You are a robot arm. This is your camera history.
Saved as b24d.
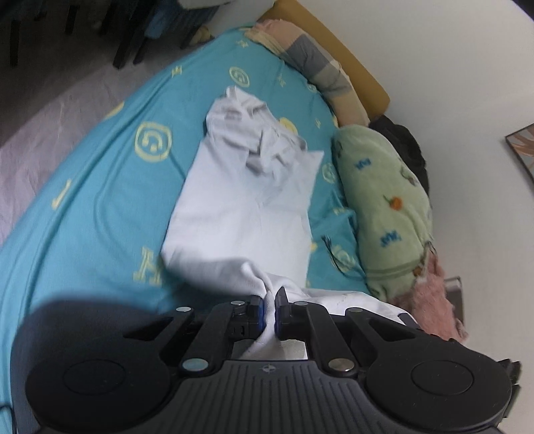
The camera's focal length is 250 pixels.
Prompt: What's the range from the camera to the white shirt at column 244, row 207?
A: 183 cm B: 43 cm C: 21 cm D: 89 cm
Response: B

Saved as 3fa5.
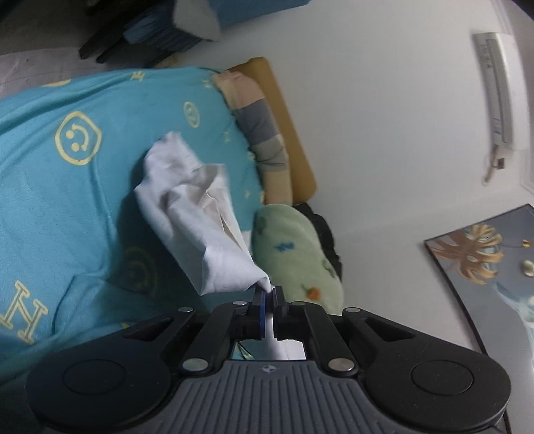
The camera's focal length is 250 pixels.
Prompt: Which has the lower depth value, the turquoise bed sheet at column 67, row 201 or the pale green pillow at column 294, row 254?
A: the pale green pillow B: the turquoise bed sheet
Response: B

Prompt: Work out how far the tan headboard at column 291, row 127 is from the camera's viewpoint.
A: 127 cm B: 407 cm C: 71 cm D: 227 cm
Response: A

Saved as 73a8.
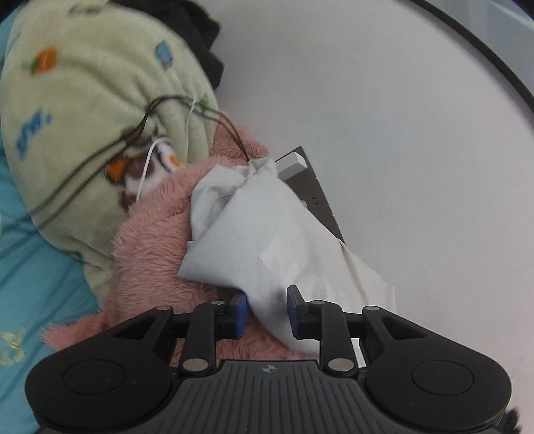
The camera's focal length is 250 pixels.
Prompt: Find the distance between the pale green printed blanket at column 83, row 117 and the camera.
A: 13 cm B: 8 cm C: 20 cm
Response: C

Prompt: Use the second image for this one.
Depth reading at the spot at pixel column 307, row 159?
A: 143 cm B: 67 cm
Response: A

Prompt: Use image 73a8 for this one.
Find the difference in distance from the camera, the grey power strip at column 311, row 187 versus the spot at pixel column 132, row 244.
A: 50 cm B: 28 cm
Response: B

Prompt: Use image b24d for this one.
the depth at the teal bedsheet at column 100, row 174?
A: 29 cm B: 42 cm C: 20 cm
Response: A

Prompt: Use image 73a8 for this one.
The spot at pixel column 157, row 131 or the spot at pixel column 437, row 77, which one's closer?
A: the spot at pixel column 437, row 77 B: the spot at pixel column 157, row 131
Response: B

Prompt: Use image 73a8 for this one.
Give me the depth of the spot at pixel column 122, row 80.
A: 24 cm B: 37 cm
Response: A

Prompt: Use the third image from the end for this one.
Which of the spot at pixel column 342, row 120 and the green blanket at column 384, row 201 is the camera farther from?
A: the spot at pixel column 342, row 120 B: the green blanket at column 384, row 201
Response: A

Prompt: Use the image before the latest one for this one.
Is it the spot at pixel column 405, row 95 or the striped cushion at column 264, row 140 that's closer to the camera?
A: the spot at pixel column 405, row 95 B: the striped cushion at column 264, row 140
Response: B

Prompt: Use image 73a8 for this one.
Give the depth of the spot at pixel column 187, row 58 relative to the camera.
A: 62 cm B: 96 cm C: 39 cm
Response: C

